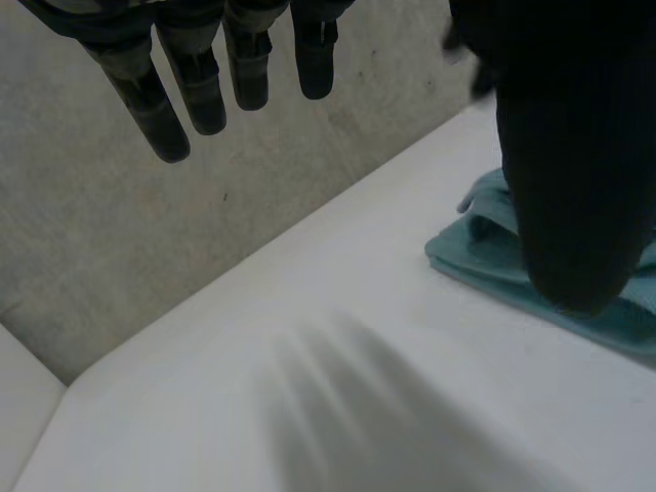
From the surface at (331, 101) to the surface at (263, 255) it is 28.2 cm.
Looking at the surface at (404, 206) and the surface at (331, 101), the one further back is the surface at (331, 101).
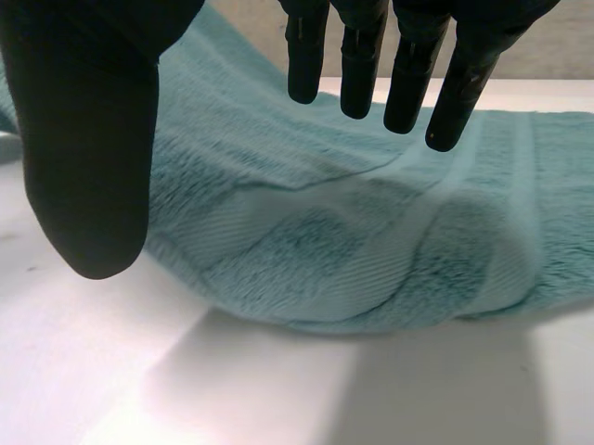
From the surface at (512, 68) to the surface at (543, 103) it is 16.8 cm.
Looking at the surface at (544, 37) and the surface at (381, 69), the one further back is the surface at (381, 69).
